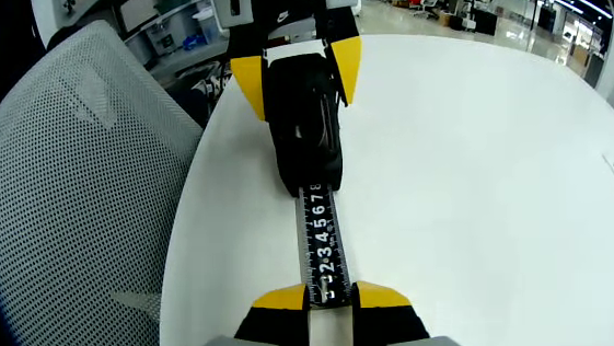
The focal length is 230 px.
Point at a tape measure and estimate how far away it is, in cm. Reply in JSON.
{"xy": [327, 281], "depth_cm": 11.3}
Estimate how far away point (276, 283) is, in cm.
12.8
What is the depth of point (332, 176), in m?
0.16
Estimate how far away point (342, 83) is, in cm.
14.6
